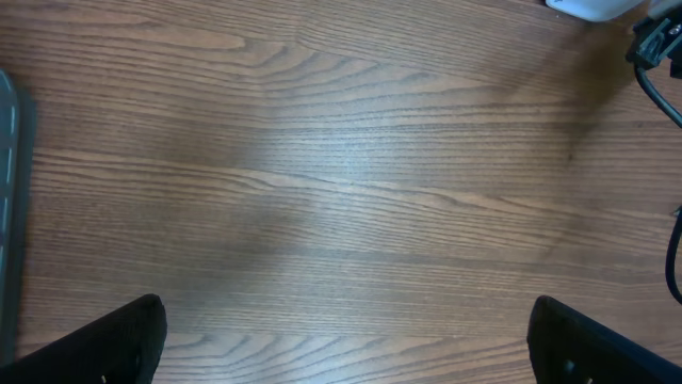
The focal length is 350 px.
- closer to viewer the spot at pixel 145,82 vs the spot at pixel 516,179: spot at pixel 145,82
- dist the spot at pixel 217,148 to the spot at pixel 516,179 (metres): 0.322
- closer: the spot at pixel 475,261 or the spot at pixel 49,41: spot at pixel 49,41
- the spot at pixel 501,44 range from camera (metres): 0.376
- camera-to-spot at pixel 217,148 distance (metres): 0.326
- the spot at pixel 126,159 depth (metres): 0.311
